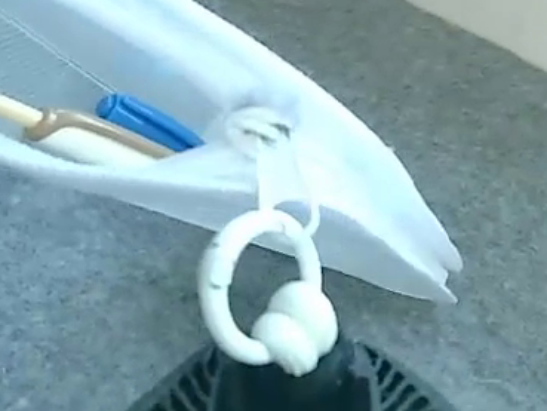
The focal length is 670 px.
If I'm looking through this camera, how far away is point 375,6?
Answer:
522 mm
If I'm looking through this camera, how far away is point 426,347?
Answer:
292 mm
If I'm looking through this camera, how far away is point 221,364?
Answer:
119 mm
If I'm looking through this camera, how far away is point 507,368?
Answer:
283 mm
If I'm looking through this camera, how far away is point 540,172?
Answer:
379 mm
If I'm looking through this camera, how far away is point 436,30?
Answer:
495 mm
